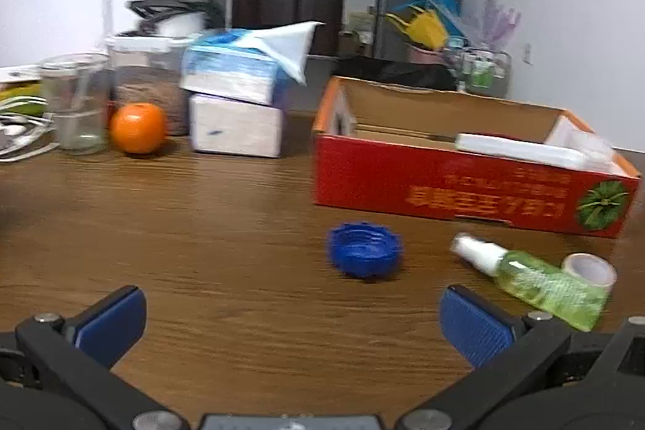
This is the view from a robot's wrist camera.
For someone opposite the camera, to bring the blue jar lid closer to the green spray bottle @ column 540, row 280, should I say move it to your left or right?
left
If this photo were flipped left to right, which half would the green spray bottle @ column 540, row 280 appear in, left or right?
left
